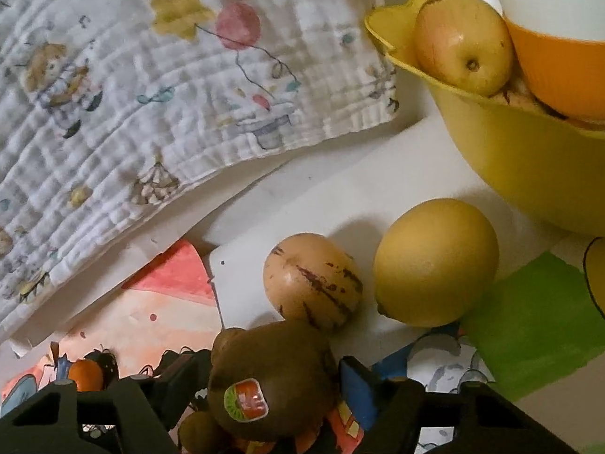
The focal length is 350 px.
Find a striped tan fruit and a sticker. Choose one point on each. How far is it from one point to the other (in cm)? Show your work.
Striped tan fruit: at (312, 281), depth ≈ 16.1 cm
Sticker: at (247, 400), depth ≈ 14.1 cm
Offset across the image ≈ 5.8 cm
Depth offset = 16.1 - 14.1 = 2.0 cm
Distance = √(offset across the image² + depth offset²) = √(5.8² + 2.0²) = 6.1 cm
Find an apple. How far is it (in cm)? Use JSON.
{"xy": [461, 42], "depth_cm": 11.4}
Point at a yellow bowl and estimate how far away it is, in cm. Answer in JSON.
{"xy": [534, 166], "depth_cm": 10.2}
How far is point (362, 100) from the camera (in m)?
0.191
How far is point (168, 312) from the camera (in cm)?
26.9
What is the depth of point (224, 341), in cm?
19.2
